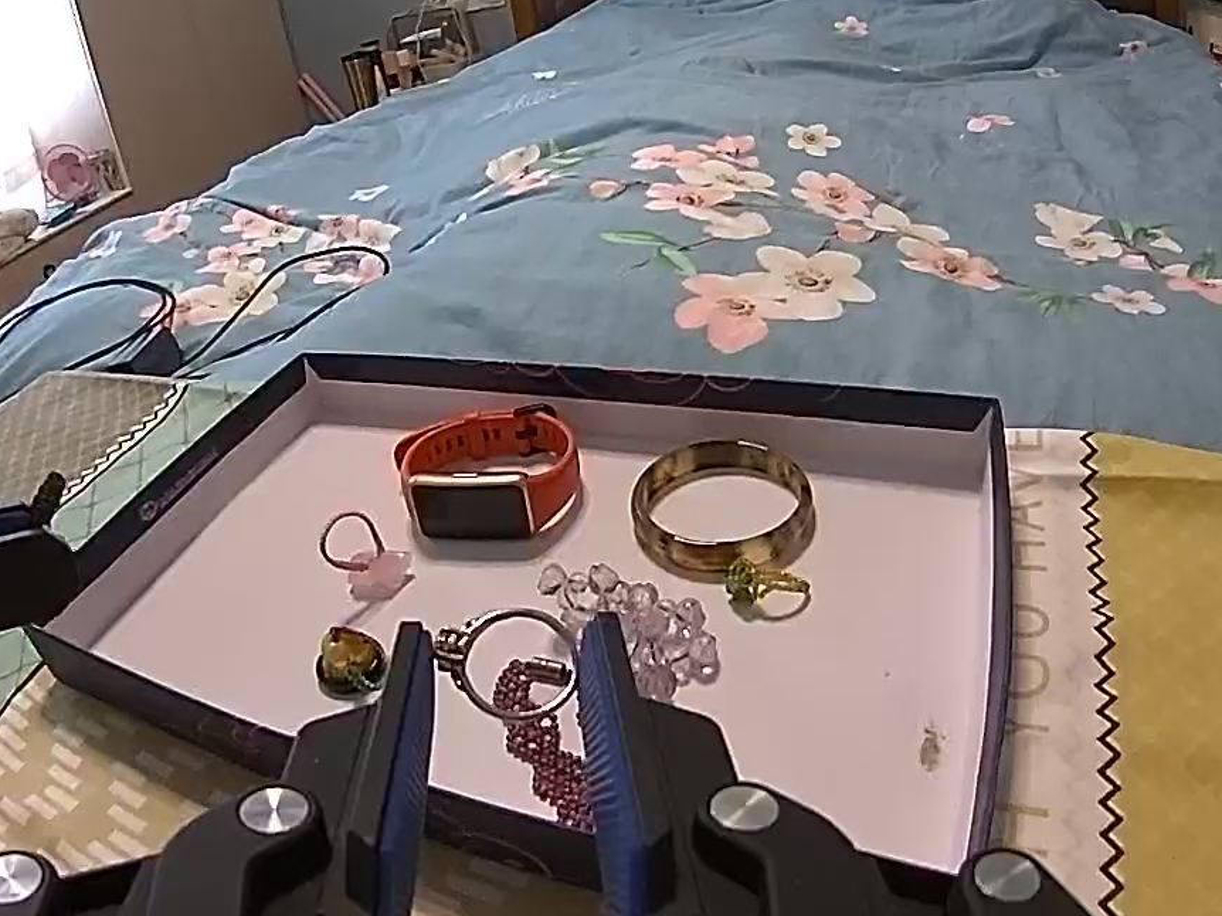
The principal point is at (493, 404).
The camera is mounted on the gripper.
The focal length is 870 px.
Give the orange smartwatch's coordinates in the camera frame, in mm, with axes x right, y down, z forward.
(-17, 25, 302)
